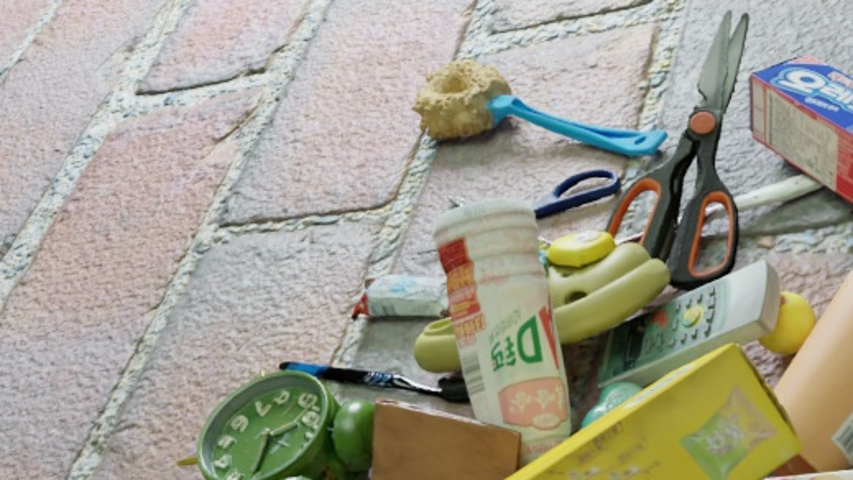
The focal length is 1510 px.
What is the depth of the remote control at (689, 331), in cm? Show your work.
Edges: (597, 369), (781, 290)
True size parallel to the image plane ≈ 13.0 cm
Size in pixels = √((781 - 597)² + (369 - 290)²) = 200 px
Distance from the camera = focal length × true size / size in pixels = 1510 × 13.0 / 200 = 98.2 cm
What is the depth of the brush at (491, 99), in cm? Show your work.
Edges: (416, 112), (665, 131)
True size parallel to the image plane ≈ 20.4 cm
Size in pixels = √((665 - 416)² + (131 - 112)²) = 250 px
Distance from the camera = focal length × true size / size in pixels = 1510 × 20.4 / 250 = 123.2 cm
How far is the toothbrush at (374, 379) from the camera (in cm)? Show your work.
Edges: (279, 368), (464, 385)
True size parallel to the image plane ≈ 13.5 cm
Size in pixels = √((464 - 279)² + (385 - 368)²) = 186 px
Distance from the camera = focal length × true size / size in pixels = 1510 × 13.5 / 186 = 109.6 cm
